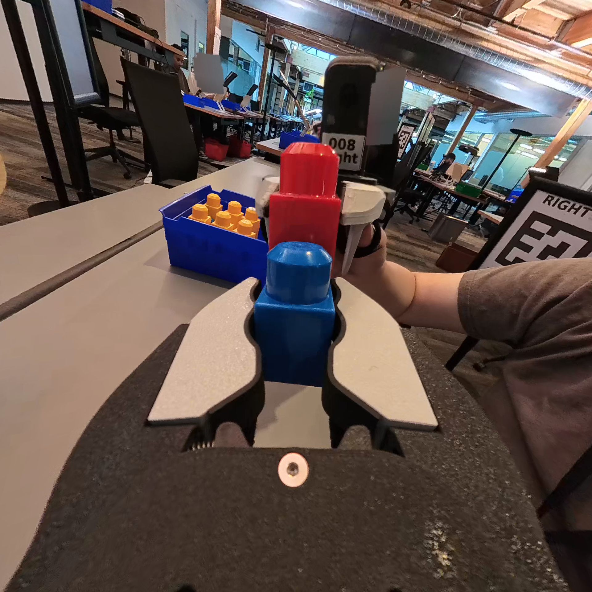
What is the depth value of the point at (x=581, y=264)? Tell me briefly.
Answer: Estimated at 319 mm.
What is the depth value of the point at (x=573, y=591)? Tell me briefly.
Answer: Estimated at 235 mm.
What is the depth value of the point at (x=587, y=129)? Tell me briefly.
Answer: Estimated at 4826 mm.
What is the depth value of the point at (x=289, y=256)? Tell me briefly.
Answer: Estimated at 93 mm.
